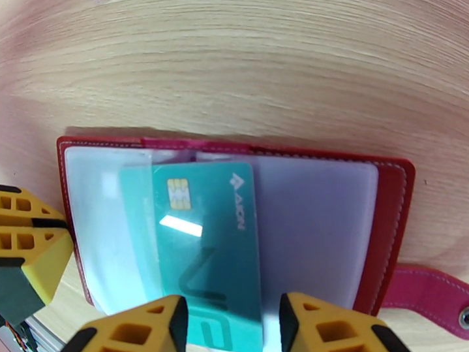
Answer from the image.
[request] What about the teal credit card at 203,238, within 0.011 meters of the jaw tips?
a. No
b. Yes
[reply] a. No
[request] The red wallet at 424,290, left or right of the fingertips, and how much?
a. 0.078 meters left
b. 0.078 meters right
[reply] b. 0.078 meters right
